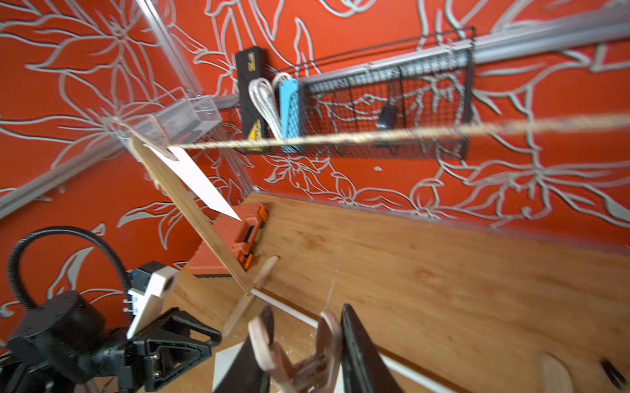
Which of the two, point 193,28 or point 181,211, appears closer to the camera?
point 181,211

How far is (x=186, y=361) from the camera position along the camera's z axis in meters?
0.313

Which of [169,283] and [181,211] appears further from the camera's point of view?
[181,211]

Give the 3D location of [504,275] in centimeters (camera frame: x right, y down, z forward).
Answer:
(41.0, 16.3, 45.9)

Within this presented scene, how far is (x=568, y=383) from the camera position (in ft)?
1.060

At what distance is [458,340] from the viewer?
15.95 inches

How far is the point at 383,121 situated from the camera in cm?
41.7

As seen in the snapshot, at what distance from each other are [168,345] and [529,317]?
59.8 cm

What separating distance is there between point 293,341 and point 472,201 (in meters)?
0.535

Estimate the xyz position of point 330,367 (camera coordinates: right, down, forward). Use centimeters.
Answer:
(0.8, 6.1, 8.2)

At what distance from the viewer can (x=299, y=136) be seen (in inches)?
20.86

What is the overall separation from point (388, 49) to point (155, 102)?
72.2 centimetres

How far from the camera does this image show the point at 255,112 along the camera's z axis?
1.931 feet

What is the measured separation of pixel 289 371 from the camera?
7.6cm

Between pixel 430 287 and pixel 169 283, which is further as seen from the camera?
pixel 430 287

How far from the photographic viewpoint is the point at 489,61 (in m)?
0.377

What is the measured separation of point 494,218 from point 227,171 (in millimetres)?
940
